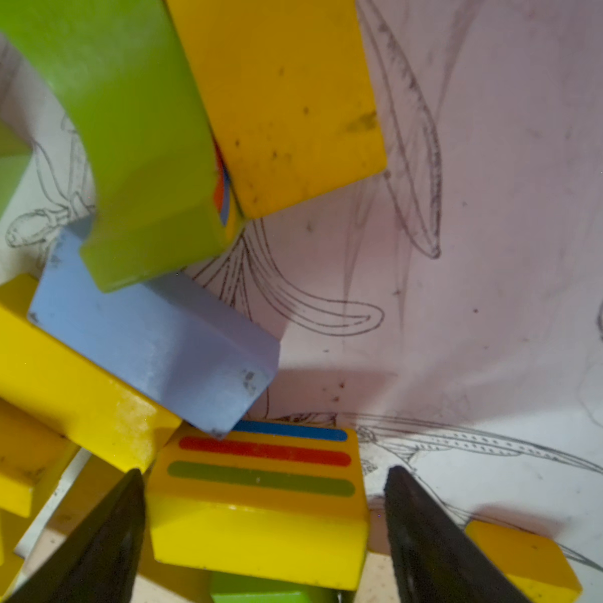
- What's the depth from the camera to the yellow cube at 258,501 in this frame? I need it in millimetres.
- Relative to the camera, the yellow cube at 258,501 sits at a depth of 86 millimetres.
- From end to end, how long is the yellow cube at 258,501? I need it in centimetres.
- The longest measurement of the yellow cube at 258,501 is around 5.7 centimetres.
